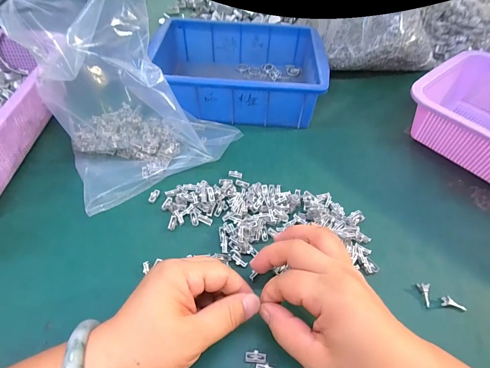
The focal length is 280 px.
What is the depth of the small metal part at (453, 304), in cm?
26.0
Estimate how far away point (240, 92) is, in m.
0.394
